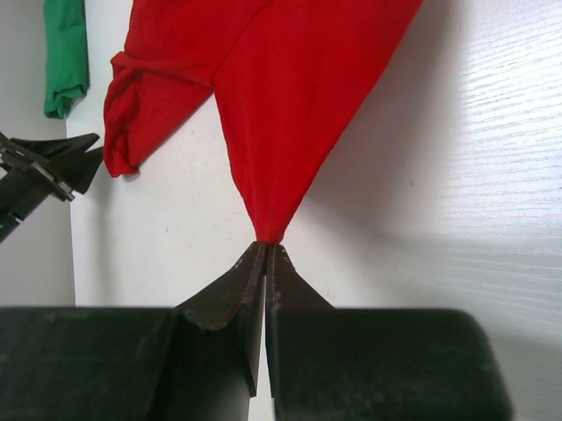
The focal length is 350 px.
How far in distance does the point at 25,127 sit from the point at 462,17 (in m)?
0.807

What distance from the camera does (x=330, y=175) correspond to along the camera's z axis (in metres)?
0.229

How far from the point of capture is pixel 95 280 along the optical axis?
2.062 feet

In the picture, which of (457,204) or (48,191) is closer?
(457,204)

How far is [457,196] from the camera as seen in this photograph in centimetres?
17.2

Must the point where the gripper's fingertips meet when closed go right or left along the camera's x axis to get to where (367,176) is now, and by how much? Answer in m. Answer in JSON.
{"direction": "right", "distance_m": 0.059}

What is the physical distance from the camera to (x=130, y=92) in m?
0.431

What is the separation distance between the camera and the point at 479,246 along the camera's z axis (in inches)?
6.54

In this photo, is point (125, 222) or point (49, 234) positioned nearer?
point (125, 222)

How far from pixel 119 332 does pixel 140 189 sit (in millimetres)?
460

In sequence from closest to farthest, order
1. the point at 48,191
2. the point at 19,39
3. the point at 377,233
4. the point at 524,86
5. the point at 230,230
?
the point at 524,86 < the point at 377,233 < the point at 230,230 < the point at 48,191 < the point at 19,39

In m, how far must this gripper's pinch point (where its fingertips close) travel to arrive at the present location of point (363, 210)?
0.087

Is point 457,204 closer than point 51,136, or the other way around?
point 457,204

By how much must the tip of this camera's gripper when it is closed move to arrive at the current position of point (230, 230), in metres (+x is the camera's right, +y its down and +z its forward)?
(-0.040, -0.003, 0.164)

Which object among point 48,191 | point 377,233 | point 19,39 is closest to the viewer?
point 377,233

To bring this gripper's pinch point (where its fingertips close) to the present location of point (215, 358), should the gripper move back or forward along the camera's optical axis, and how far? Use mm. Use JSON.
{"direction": "back", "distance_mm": 97}

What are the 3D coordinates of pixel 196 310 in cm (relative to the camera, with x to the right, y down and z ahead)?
(-2.0, 2.2, 7.9)

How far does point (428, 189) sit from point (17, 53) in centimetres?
84.4

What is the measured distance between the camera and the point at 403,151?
19.1 centimetres

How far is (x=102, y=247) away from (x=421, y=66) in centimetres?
57.6

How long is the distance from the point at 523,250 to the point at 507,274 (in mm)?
13

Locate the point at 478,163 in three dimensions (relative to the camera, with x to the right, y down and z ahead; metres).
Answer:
(0.095, -0.025, 0.165)

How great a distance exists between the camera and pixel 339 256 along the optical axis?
0.227 m

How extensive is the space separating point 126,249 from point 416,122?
1.486 ft

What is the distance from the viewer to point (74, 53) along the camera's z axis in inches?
22.99

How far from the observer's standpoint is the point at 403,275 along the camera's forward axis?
19.5cm

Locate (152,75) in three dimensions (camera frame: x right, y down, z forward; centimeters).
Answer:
(-14.8, -16.1, 39.3)
